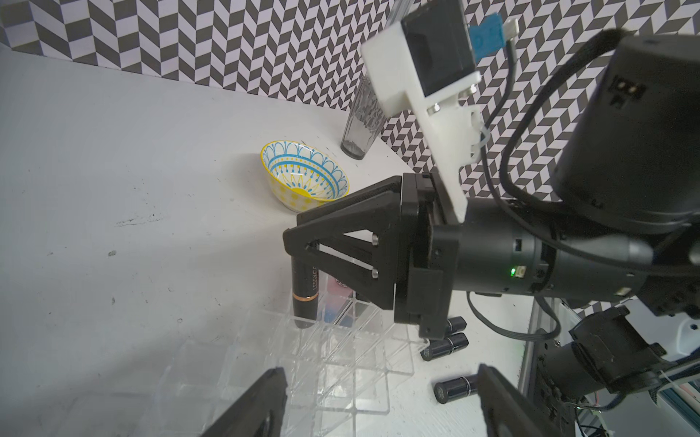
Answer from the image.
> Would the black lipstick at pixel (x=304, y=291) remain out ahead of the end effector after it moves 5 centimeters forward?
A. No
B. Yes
B
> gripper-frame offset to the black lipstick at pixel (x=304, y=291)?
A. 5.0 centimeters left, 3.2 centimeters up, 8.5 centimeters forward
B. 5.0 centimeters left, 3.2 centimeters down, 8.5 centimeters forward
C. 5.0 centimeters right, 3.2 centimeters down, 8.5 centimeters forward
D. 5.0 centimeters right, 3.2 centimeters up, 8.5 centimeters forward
B
